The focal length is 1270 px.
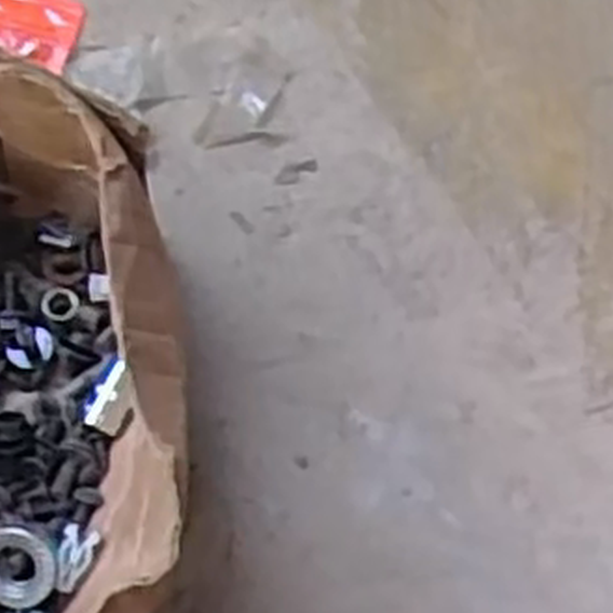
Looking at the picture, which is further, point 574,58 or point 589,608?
point 574,58

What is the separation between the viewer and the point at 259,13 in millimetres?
488

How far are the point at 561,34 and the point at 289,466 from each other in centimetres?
20.5

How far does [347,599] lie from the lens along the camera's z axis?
42.0 cm

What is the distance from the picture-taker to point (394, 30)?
49.5 centimetres

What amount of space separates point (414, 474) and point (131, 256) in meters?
0.136

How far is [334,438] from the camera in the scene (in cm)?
43.8

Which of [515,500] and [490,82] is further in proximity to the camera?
[490,82]

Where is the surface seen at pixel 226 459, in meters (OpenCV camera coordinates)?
(-0.027, 0.051, 0.428)

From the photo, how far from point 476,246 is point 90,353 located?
0.147 metres

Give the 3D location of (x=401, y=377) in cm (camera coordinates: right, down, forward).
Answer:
(3.3, 2.5, 44.7)

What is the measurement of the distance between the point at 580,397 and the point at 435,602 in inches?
3.53

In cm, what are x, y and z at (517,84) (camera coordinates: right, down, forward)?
(8.1, -8.5, 49.1)

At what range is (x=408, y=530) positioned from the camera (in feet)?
1.411

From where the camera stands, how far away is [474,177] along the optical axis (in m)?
0.476

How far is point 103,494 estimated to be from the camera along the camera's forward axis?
0.414 metres

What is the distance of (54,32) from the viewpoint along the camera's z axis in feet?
1.563

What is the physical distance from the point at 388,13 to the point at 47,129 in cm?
17.0

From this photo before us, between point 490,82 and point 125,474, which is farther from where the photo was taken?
point 490,82

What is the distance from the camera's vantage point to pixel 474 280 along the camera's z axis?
464 millimetres

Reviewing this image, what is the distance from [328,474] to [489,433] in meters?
0.058
